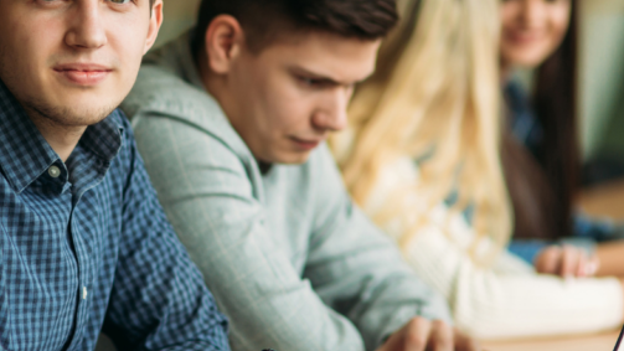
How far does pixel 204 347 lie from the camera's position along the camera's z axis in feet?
4.48

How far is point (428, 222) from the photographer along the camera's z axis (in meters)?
2.02

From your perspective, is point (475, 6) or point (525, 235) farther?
point (525, 235)

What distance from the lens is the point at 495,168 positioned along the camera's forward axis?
2.19 m

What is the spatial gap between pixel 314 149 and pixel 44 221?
1.93 ft

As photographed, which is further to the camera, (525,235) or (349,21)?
(525,235)

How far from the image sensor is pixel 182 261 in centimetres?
142

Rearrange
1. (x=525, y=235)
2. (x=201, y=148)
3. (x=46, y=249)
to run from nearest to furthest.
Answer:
(x=46, y=249) < (x=201, y=148) < (x=525, y=235)

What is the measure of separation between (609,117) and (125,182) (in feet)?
24.9

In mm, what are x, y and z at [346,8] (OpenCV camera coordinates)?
(45, -219, 1571)

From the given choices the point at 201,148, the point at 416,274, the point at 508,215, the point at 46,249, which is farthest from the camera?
the point at 508,215

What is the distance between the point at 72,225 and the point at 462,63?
1.05m

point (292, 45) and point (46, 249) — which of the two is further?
point (292, 45)

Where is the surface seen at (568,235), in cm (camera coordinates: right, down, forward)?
(59, 14, 283)

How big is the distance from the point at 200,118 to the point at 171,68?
0.15 m

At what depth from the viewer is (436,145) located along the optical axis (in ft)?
7.00

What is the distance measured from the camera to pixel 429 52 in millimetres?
2066

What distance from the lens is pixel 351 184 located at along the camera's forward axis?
2.04m

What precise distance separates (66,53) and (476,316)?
0.97 metres

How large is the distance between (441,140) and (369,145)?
0.53ft

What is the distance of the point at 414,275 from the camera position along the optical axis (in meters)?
1.80

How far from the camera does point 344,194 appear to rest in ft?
6.03

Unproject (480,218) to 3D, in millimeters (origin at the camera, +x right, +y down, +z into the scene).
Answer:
(301, 78, 2179)
